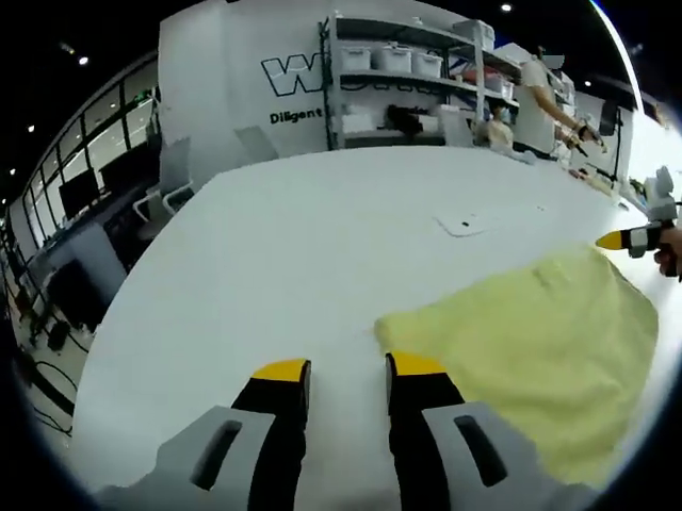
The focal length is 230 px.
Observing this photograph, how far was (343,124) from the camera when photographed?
1571 millimetres

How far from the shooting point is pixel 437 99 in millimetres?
2132

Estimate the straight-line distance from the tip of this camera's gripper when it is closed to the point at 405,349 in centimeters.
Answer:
4.4

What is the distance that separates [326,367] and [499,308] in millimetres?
138

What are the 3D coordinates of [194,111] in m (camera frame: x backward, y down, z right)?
(-1.415, -1.328, -1.400)

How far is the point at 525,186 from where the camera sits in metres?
0.41

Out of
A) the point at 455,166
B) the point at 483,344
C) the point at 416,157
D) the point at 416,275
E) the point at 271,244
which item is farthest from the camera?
the point at 416,157

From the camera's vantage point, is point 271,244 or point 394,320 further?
point 271,244

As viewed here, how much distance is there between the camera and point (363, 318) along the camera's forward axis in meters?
0.16

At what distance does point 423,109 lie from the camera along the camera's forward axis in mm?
2176

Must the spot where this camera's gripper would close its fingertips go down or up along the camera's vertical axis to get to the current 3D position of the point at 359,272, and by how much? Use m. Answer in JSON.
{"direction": "up", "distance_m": 0.035}

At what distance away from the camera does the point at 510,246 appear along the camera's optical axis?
0.22 meters

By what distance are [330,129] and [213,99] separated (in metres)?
1.26

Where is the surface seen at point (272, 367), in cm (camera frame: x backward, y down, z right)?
(-9.3, 5.3, -3.5)

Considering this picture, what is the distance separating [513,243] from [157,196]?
1996 mm

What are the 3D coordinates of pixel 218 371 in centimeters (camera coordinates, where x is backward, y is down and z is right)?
(-12.5, 8.1, -8.9)

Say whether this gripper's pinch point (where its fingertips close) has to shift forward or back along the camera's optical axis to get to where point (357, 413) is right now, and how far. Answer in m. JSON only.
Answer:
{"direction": "back", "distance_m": 0.020}

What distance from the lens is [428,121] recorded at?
1.76 meters

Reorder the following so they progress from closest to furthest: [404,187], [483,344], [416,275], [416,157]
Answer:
[483,344] < [416,275] < [404,187] < [416,157]

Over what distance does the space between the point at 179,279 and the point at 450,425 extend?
276 mm

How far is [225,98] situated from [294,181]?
2012 mm

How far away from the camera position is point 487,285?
0.17 metres

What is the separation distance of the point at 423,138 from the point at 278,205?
76.95 inches

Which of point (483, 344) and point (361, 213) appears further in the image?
point (361, 213)

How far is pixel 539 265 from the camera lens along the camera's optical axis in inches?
7.23

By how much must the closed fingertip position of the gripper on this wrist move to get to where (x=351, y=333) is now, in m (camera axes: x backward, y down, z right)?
(-0.027, 0.005, 0.006)

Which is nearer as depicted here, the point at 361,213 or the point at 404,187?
the point at 361,213
